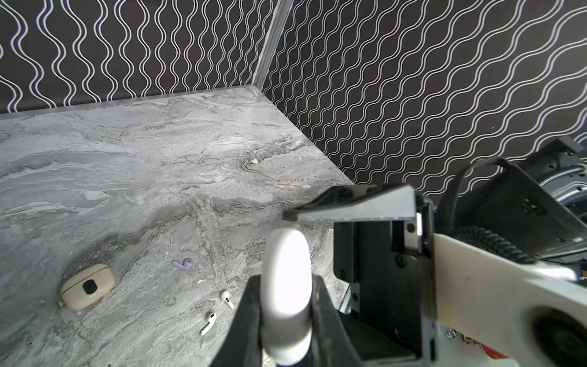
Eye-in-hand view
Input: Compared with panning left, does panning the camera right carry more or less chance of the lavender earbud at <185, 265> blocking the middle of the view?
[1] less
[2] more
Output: [1]
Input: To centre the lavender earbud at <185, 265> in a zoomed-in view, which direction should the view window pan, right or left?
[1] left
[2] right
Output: [1]
